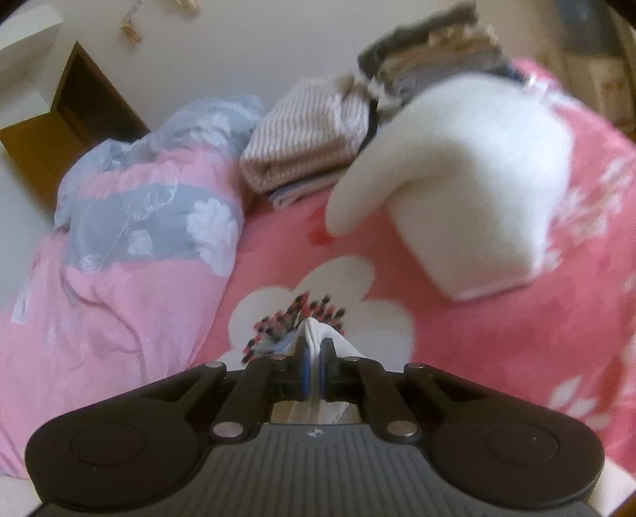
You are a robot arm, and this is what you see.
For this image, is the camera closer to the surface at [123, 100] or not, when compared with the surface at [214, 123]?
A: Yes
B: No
B
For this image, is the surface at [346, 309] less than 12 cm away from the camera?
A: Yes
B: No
B
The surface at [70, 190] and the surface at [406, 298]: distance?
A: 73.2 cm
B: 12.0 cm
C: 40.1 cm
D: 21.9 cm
A
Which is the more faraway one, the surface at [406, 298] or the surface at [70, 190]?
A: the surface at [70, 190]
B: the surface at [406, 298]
A
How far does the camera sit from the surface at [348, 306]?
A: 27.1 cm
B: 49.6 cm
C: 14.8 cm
A
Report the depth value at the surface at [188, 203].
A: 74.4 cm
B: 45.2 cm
B
